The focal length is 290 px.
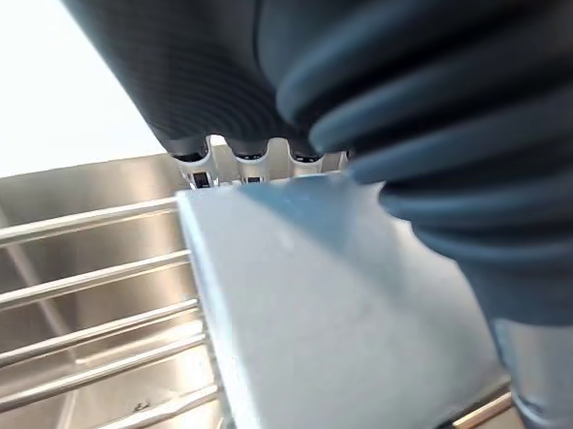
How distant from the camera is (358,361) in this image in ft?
0.250

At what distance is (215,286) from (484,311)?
7.2 centimetres

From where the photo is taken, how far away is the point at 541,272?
5.1 centimetres

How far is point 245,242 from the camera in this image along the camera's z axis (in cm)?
9.9

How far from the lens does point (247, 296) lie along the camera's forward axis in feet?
0.288

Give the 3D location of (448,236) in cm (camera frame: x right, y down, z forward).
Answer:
(3.4, 0.5, 6.0)

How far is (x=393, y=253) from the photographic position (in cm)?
9.9

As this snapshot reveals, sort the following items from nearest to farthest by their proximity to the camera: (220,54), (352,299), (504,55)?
(504,55) < (220,54) < (352,299)

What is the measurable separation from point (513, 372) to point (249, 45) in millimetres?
97

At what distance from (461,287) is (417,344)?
1.15 inches

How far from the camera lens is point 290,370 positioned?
78mm

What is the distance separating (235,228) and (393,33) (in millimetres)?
74

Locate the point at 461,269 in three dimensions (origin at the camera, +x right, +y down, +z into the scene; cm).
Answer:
(3.9, 1.2, 6.3)

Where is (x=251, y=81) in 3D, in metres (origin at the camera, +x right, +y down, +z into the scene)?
(-0.008, -0.030, 0.070)

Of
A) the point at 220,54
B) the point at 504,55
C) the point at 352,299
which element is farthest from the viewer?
the point at 352,299

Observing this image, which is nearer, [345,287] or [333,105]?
[333,105]

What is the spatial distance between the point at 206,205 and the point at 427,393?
0.089 meters

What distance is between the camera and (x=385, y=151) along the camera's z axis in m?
0.060

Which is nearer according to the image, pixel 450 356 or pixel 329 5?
pixel 329 5

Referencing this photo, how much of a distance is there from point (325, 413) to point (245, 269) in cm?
4.5

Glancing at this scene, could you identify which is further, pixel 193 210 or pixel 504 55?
pixel 193 210

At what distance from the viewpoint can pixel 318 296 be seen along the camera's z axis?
0.287ft

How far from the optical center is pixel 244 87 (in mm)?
71
